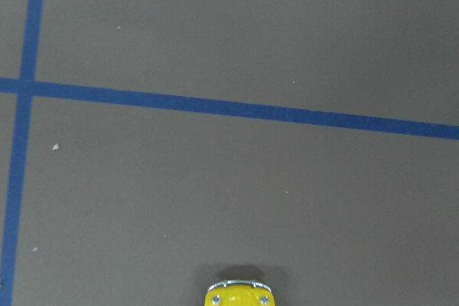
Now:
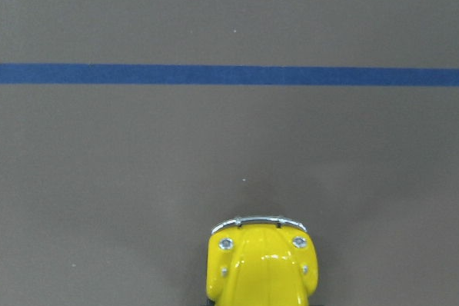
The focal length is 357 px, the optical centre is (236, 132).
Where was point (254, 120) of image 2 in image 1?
[299, 149]
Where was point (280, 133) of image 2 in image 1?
[317, 161]
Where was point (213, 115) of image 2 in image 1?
[270, 143]
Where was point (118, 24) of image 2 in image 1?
[211, 70]
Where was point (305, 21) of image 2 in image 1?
[348, 79]
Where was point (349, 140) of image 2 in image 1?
[368, 172]
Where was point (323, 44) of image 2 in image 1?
[359, 98]
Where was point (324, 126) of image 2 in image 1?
[351, 160]
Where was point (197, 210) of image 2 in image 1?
[251, 208]
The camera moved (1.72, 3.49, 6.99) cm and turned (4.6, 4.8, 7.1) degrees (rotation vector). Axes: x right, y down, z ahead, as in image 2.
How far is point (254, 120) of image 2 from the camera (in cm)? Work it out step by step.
Same point in image 1: (299, 149)
Lens distortion: small
With the camera's turn undone = (299, 149) rotated by (-4.6, -4.8, -7.1) degrees = (272, 171)
Parallax in y = 171 - 120 = 51 px
Pixels from centre = 171 - 132 = 39 px
Depth = (focal length · move down - pixels from centre · move ahead) / parallax = (357 · 3.49 - 39 · 6.99) / 51 = (1245.93 - 272.61) / 51 = 973.32 / 51 = 19.1 cm
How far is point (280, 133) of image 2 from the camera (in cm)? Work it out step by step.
Same point in image 1: (317, 161)
Lens distortion: small
With the camera's turn undone = (317, 161) rotated by (-4.6, -4.8, -7.1) degrees = (291, 181)
Parallax in y = 181 - 133 = 48 px
Pixels from centre = 181 - 132 = 49 px
Depth = (focal length · move down - pixels from centre · move ahead) / parallax = (357 · 3.49 - 49 · 6.99) / 48 = (1245.93 - 342.51) / 48 = 903.42 / 48 = 18.8 cm
